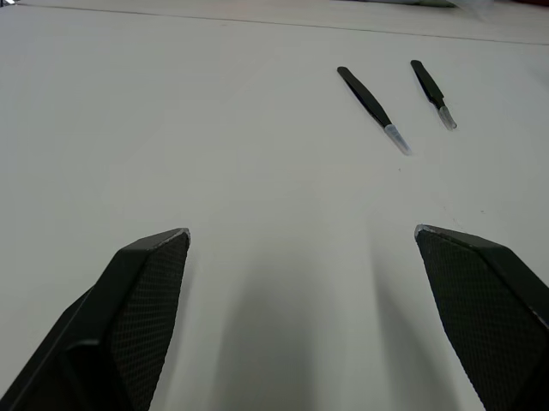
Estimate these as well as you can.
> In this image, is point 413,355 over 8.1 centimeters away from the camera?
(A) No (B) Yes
(B) Yes
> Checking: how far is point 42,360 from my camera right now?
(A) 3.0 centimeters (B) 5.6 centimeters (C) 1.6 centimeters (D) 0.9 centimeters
(B) 5.6 centimeters
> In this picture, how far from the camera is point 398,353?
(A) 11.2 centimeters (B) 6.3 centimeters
(A) 11.2 centimeters
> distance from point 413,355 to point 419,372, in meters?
0.005 meters
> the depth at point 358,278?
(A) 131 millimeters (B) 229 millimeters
(A) 131 millimeters
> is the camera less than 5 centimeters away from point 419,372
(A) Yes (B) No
(B) No
